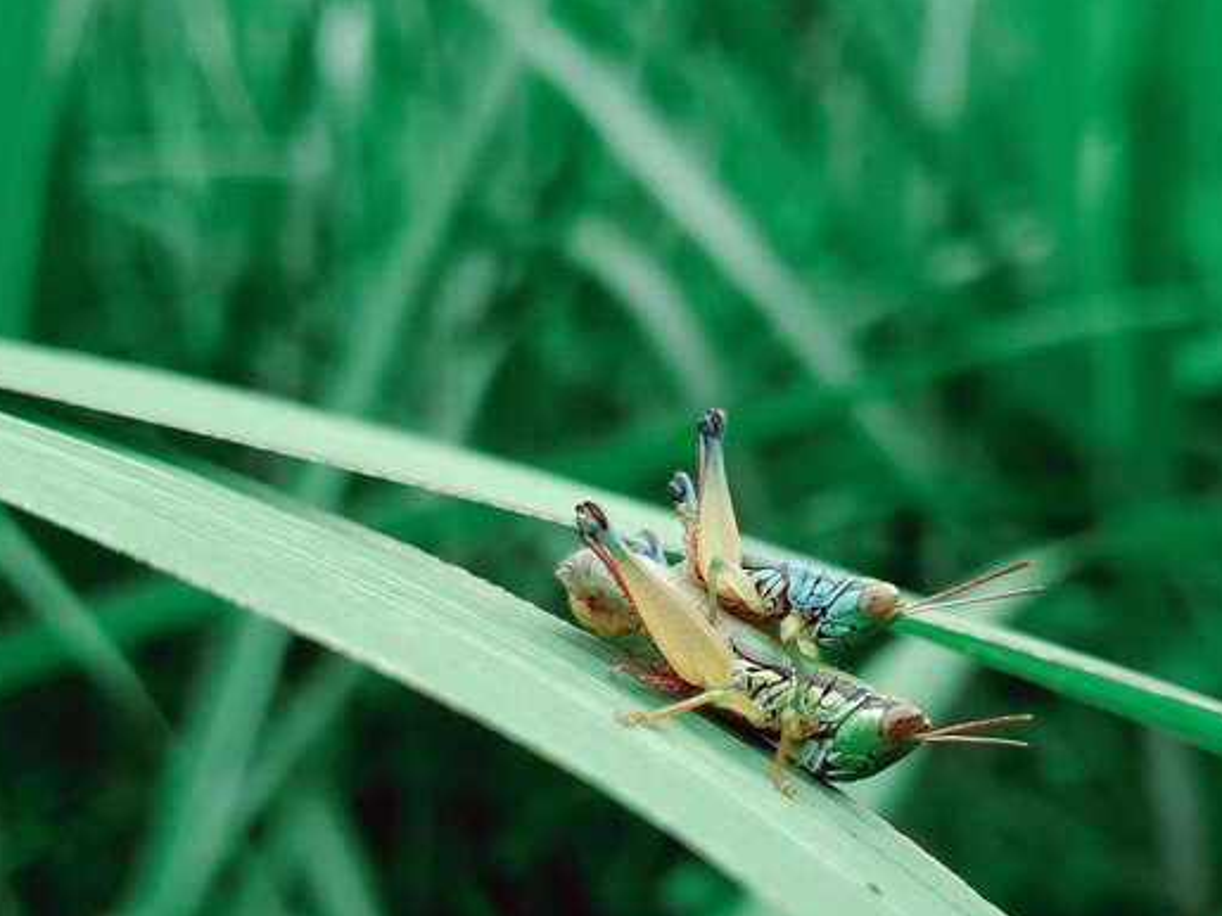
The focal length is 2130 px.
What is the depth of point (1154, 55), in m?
0.20
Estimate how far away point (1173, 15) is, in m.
0.19
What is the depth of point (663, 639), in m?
0.13
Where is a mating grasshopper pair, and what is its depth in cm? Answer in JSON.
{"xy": [736, 644], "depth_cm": 13.6}
